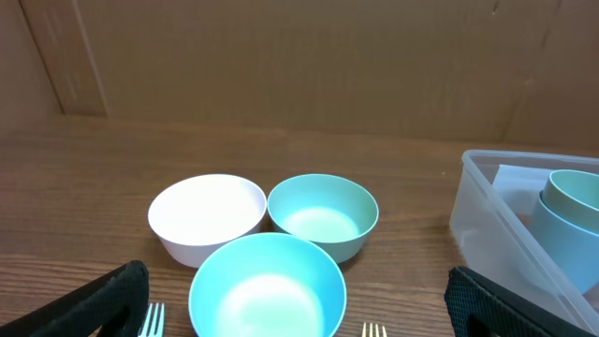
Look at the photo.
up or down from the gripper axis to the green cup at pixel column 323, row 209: down
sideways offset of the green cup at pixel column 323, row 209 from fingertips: 2.9 cm right
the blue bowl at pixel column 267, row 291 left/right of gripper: left
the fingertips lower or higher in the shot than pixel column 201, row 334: higher
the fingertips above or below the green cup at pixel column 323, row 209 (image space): below
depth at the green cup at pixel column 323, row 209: 38.6 cm
